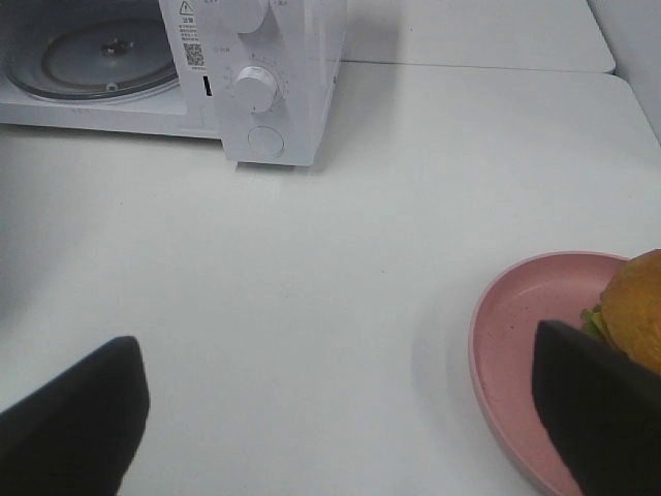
> Say the depth of the round pink plate near (511, 342).
391 millimetres.
> depth of the surface at (106, 459)
103 millimetres.
> Give me the range from the camera to the surface at (508, 234).
477 millimetres.
> depth of the surface at (262, 456)
343 millimetres.
> Identify the one closer to the camera: the surface at (420, 436) or the surface at (278, 59).
The surface at (420, 436).
> I'd like the distance from the camera to the surface at (175, 57).
472 millimetres.
